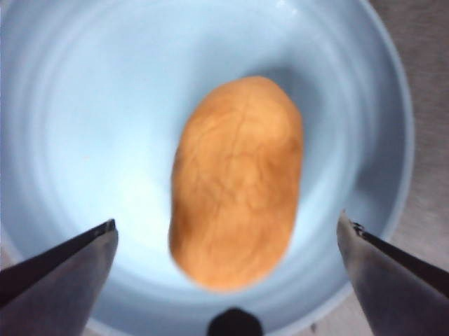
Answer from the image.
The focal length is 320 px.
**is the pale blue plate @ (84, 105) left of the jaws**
yes

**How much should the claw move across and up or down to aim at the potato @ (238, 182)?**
right by 0.2 cm; up by 2.8 cm

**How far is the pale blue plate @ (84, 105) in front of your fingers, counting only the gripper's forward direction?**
5.9 cm

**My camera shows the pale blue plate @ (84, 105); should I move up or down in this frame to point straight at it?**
up

